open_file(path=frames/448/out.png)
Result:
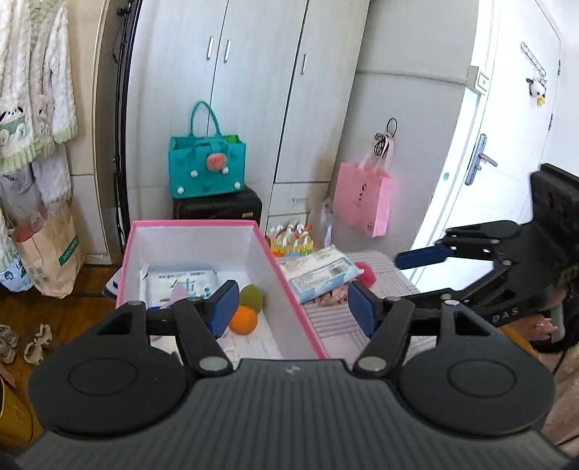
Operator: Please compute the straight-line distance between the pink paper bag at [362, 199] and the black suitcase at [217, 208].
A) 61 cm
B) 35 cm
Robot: A
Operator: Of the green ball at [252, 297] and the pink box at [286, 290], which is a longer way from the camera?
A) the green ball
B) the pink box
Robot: A
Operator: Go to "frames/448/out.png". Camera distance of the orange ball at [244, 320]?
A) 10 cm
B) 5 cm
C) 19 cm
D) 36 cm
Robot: D
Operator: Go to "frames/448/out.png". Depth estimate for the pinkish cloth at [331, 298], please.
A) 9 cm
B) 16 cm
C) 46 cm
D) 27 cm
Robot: C
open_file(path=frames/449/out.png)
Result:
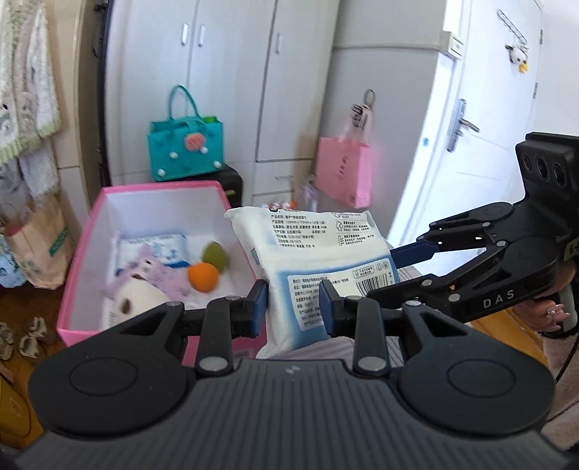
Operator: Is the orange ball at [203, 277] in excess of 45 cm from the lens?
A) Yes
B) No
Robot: B
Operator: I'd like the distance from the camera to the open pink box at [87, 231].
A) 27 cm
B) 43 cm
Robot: A
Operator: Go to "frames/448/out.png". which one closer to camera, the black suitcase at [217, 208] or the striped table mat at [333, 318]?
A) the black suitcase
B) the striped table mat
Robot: B
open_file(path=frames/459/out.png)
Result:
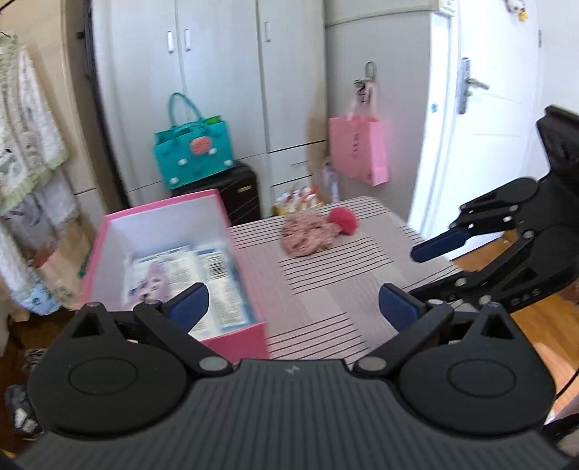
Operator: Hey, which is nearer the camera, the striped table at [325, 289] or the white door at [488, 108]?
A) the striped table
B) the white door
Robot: A
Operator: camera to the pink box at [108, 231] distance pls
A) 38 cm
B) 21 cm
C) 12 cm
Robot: A
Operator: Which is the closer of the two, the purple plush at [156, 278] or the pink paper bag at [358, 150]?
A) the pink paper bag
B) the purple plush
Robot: B
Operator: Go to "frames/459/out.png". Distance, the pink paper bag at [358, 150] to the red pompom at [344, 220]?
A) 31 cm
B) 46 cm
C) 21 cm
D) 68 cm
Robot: D
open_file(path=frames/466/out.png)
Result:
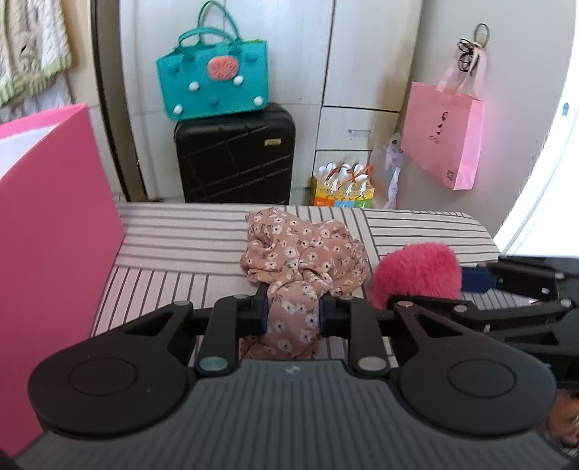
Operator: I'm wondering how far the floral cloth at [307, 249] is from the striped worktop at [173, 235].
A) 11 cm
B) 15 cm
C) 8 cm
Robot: A
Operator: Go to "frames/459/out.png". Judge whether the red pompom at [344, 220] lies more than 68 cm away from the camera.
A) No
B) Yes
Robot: A
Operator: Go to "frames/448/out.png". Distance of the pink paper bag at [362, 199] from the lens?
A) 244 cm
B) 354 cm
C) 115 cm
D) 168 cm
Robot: C
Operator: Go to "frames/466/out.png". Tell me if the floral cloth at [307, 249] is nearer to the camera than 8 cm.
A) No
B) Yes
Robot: A
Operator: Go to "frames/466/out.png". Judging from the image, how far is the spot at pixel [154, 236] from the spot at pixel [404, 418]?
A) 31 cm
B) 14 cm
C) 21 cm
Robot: C
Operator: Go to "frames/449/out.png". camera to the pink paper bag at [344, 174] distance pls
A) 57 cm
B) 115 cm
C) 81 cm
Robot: B
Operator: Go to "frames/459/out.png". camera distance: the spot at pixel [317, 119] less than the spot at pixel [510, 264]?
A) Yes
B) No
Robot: B
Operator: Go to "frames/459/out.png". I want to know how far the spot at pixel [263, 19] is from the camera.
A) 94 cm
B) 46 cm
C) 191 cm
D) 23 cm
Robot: A
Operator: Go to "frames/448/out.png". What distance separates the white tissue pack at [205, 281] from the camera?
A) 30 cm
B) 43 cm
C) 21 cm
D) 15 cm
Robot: B
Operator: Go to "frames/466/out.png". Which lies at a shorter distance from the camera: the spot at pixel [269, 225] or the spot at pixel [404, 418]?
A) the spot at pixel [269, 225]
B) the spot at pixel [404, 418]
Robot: B
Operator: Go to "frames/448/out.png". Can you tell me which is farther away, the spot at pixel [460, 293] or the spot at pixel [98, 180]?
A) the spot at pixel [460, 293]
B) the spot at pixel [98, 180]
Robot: B
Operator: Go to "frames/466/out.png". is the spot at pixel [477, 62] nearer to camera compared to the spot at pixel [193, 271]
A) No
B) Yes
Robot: A
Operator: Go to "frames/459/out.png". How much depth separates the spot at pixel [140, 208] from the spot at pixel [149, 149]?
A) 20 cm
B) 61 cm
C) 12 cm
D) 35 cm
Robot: B
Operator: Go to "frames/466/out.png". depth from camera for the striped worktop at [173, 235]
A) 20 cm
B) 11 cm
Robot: A
